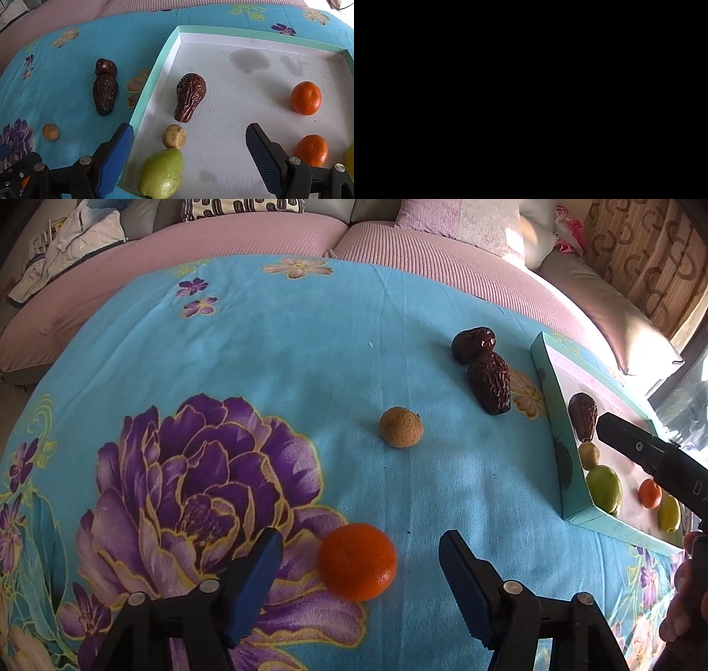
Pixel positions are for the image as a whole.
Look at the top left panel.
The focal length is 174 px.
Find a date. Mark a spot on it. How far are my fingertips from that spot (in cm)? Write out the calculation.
Where the fingertips would meet: pixel (189, 127), depth ≈ 12.9 cm
Date: pixel (190, 97), depth ≈ 17.9 cm
Forward = object depth - fingertip depth = 17.9 - 12.9 = 5.0 cm
Right of the fingertips ≈ 0.1 cm
Down from the fingertips ≈ -1.8 cm
Straight-line distance = sqrt(forward^2 + right^2 + down^2) = sqrt(5.0^2 + 0.1^2 + (-1.8)^2) = 5.3 cm
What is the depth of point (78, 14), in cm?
46.9
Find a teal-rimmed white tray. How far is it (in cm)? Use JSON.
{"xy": [241, 101], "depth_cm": 19.7}
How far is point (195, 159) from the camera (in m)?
0.16
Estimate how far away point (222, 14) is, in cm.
32.0
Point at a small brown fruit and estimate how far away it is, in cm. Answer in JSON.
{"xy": [173, 137], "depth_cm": 15.8}
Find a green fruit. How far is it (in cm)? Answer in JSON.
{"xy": [161, 174], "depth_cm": 12.5}
